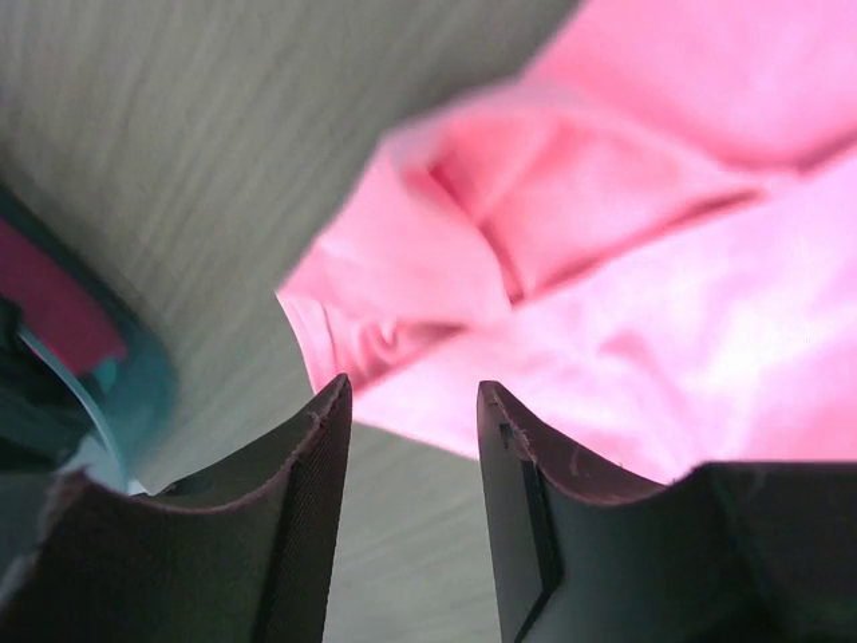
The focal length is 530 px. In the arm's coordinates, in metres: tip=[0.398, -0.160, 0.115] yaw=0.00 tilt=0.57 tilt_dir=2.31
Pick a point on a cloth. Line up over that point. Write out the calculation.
Cloth: at (613, 235)
Going straight down, the gripper lands at: (495, 289)
Gap right in the image ~ 0.041 m
Gap up in the image ~ 0.025 m
Image right, in the arm's axes = (cos(yaw), sin(yaw)) = (cos(0.00), sin(0.00)) = (1.000, 0.000)
Image up, in the arm's axes = (-sin(yaw), cos(yaw)) = (0.000, 1.000)
Move = gap right * image right + gap up * image up = 0.041 * (1.000, 0.000) + 0.025 * (0.000, 1.000) = (0.041, 0.025) m
Goal = tip + move = (0.398, -0.160) + (0.041, 0.025) = (0.439, -0.135) m
Length of the move = sqrt(0.041**2 + 0.025**2) = 0.048 m
Lined up before moving (within 0.02 m)? 0.048 >= 0.02, so no
